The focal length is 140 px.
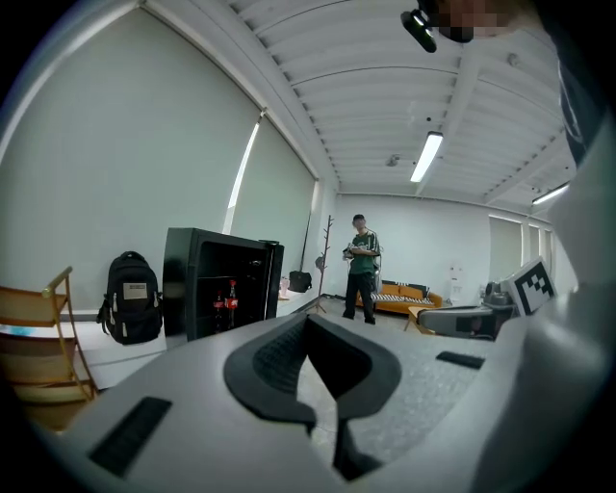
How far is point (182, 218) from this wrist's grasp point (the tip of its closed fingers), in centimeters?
119.2

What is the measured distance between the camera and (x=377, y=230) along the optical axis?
127.63 inches

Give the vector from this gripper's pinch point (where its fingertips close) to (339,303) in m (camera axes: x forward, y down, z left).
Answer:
(2.993, 1.291, -0.715)

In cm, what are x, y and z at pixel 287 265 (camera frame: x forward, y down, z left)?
(227.2, 33.2, 31.7)

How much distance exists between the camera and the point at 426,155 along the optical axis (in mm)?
1411

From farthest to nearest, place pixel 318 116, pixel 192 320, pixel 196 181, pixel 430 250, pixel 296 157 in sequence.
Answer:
pixel 430 250 → pixel 296 157 → pixel 318 116 → pixel 196 181 → pixel 192 320

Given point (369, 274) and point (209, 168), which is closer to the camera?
point (209, 168)

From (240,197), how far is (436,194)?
4.02 metres

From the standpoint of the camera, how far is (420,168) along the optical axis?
1.74 m

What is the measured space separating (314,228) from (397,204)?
2.16 m

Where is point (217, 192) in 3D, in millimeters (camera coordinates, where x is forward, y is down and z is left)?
(1069, -441, 758)

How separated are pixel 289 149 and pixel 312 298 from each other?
8.733 ft

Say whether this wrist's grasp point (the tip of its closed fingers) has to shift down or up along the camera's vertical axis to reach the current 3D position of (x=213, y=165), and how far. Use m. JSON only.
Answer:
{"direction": "up", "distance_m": 0.704}

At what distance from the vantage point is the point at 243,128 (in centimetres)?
114.5

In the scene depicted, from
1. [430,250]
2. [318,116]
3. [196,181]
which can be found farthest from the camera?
[430,250]

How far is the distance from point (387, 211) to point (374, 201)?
39.0cm

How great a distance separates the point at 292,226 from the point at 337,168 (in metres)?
1.73

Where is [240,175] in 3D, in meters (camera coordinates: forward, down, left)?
(1.242, -0.658, 0.641)

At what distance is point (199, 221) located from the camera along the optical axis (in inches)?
38.45

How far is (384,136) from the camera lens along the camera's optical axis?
172.8cm

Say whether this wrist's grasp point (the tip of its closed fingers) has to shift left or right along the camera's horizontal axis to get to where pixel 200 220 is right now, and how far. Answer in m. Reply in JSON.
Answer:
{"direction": "left", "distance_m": 0.842}

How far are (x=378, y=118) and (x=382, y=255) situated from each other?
2686 mm

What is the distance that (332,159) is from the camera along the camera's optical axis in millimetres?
2599

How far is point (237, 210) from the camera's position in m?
1.28

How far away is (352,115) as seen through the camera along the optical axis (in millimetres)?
1493

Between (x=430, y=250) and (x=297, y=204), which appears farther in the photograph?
(x=430, y=250)

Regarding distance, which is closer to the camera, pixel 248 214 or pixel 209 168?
pixel 209 168
